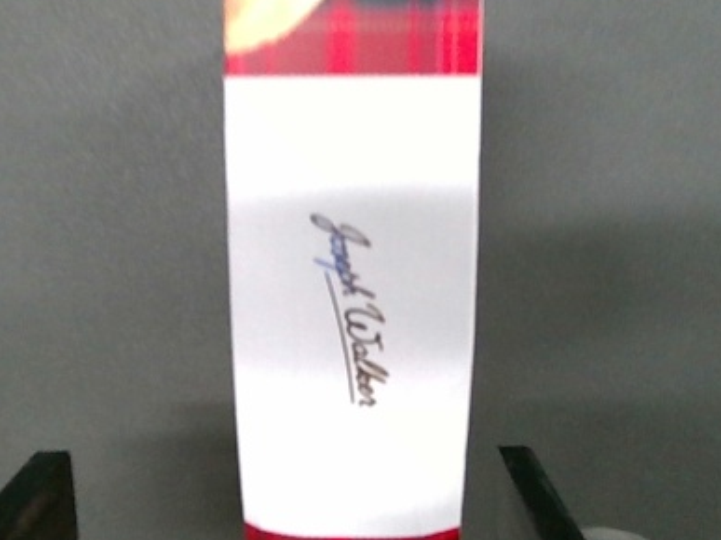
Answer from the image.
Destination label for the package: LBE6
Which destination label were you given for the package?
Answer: The destination label for the package is LBE6.
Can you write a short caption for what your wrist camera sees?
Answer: A white and red package with handwritten-style lettering stands out against a plain grey background.
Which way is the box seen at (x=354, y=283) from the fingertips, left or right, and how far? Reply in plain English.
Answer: Should be 0.016 meters right.
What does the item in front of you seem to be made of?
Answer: It looks like it is made of printed card or paperboard.
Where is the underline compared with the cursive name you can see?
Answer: The underline runs right alongside the cursive name, just to the left of it in your view.
